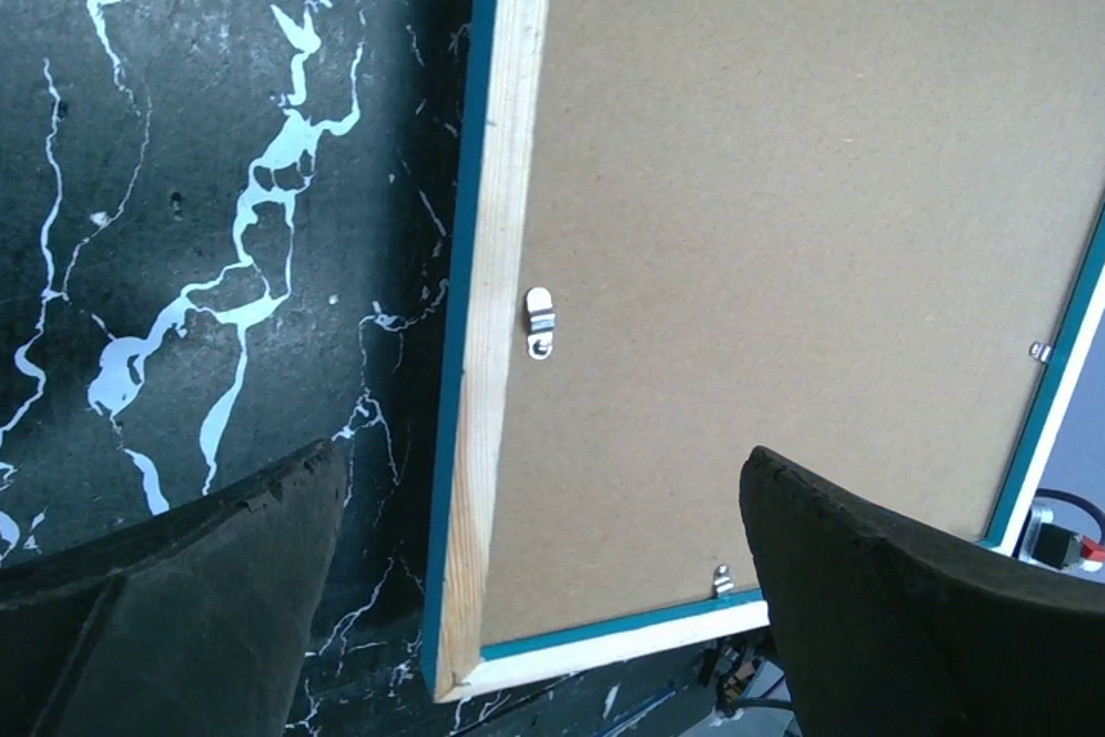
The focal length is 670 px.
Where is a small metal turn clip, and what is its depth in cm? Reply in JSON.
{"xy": [539, 323], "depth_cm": 20.6}
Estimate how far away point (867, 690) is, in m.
0.09
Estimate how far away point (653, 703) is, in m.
0.48
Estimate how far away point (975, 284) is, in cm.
30.6
